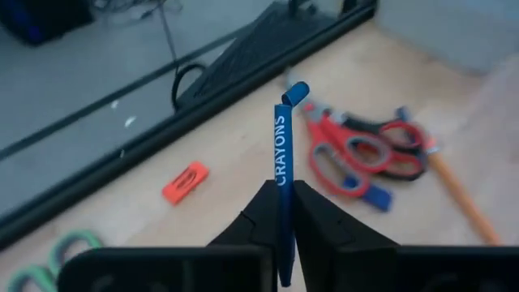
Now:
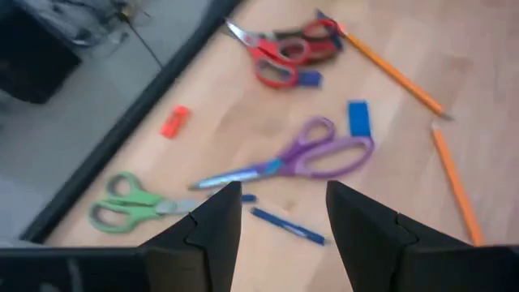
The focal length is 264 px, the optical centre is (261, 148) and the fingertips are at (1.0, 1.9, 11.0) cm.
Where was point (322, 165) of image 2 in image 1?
out of view
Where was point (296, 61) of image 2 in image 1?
[367, 167]
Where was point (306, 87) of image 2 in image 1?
[371, 205]
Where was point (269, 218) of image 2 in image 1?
out of view
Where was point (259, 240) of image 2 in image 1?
out of view
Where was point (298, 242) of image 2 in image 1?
out of view
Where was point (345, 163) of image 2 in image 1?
out of view
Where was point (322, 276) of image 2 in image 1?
out of view
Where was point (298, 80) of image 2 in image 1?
[364, 195]
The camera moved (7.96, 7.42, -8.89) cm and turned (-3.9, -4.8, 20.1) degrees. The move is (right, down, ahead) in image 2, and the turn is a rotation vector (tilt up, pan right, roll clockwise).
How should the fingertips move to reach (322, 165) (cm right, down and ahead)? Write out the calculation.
Match in image 1: out of view, so can't triangulate
Estimated depth ≈ 28.4 cm
Right of the camera = (x - centre x) * depth / focal length = (322 - 261) * 28.4 / 264 = 6.6 cm
Down from the camera = (y - centre y) * depth / focal length = (165 - 148) * 28.4 / 264 = 1.8 cm
From the fingertips = (right, down, depth) - fingertips = (6.6, 1.8, 28.4) - (1.0, 1.9, 11.0) = (5.6, -0.1, 17.4) cm
Between the fingers? no
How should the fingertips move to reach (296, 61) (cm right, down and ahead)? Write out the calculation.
Match in image 1: (367, 167)
Lens distortion: small
Without the rotation = (367, 167) rotated by (3.9, 4.8, -20.1) degrees = (390, 107)
Disparity in x = 390 - 296 = 94 px
Pixels from centre = 390 - 261 = 129 px
Depth = (focal length * move right - pixels from centre * move ahead) / disparity = (264 * 7.96 - 129 * (-8.89)) / 94 = (2101.44 - (-1146.81)) / 94 = 3248.25 / 94 = 34.6 cm
Right of the camera = (x - centre x) * depth / focal length = (296 - 261) * 34.6 / 264 = 4.6 cm
Down from the camera = (y - centre y) * depth / focal length = (61 - 148) * 34.6 / 264 = -11.4 cm
From the fingertips = (right, down, depth) - fingertips = (4.6, -11.4, 34.6) - (1.0, 1.9, 11.0) = (3.6, -13.3, 23.6) cm
Between the fingers? no
